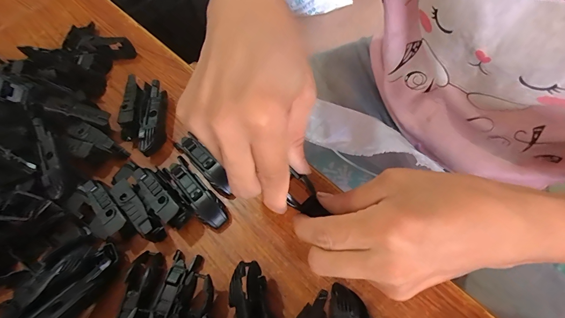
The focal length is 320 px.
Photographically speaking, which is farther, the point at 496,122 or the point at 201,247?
the point at 496,122

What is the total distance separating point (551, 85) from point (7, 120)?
0.415 meters

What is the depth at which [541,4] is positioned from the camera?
0.592 ft

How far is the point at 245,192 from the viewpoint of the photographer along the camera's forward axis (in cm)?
18.0

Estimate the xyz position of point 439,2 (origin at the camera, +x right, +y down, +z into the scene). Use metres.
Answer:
(0.114, -0.113, 0.229)

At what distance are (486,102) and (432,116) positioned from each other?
6.3 cm

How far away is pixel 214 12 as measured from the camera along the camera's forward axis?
0.178m

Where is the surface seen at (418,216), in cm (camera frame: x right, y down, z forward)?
(6.4, 2.7, 15.0)

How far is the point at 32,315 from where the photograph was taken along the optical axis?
0.195m

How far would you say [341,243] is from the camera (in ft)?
0.550

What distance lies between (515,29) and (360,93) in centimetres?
22.6

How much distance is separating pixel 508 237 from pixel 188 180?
211 millimetres

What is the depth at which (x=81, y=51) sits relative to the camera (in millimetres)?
327

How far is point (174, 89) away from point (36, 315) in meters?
0.208

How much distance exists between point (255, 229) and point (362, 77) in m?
0.279

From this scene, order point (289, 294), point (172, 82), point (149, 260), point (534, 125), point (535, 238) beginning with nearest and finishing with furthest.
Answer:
point (535, 238), point (289, 294), point (149, 260), point (534, 125), point (172, 82)

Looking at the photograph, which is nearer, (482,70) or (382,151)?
(482,70)

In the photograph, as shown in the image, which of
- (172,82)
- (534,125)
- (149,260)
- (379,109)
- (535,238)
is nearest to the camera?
(535,238)

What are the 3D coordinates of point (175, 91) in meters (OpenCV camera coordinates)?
(-0.106, -0.067, 0.312)

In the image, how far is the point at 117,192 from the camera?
0.788 ft

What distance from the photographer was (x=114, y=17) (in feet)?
1.257

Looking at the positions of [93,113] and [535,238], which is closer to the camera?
[535,238]

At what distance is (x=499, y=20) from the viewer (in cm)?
20.3
